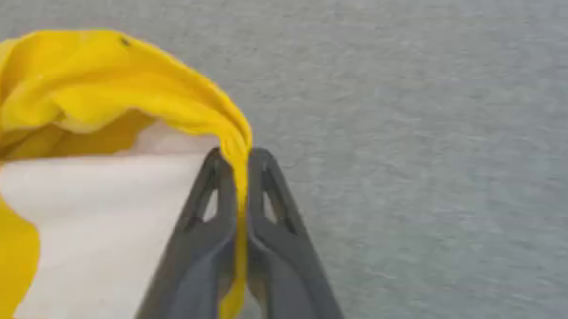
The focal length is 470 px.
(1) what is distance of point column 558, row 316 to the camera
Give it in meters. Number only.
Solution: 0.143
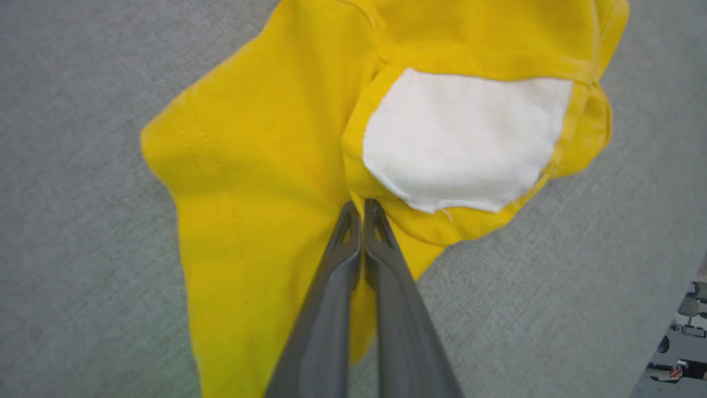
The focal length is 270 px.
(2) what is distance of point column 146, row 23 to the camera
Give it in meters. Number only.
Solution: 0.097
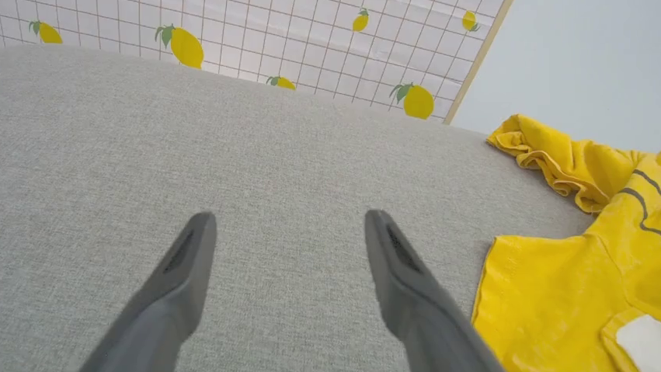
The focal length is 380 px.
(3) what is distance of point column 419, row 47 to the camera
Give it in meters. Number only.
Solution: 0.906
